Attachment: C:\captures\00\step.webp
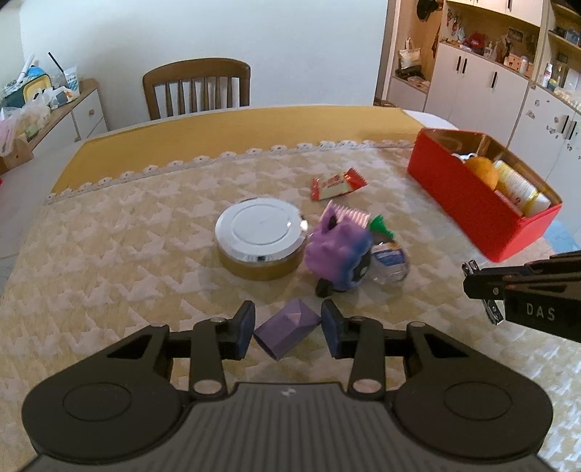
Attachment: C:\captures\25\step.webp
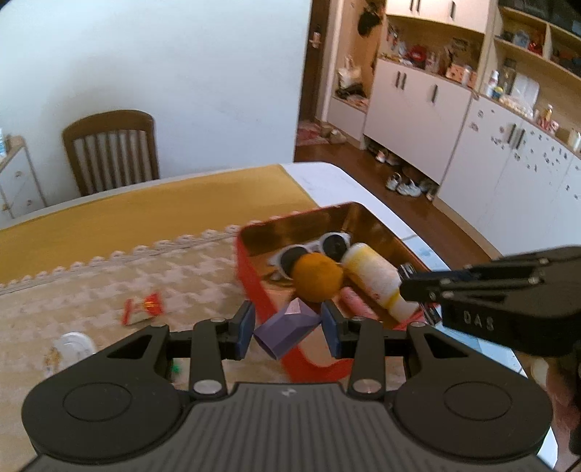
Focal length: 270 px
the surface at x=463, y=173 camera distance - 62.8 in
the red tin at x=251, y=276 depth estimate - 10.4 in
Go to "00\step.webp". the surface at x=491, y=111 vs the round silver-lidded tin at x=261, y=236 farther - The surface at x=491, y=111
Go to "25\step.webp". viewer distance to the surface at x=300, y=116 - 114.1 in
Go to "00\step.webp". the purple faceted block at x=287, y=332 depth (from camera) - 5.1 in
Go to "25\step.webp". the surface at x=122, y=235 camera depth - 14.0 in
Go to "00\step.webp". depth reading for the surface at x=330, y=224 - 7.3 in
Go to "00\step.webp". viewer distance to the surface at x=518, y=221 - 7.4 in
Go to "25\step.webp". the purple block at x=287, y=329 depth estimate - 4.9 in
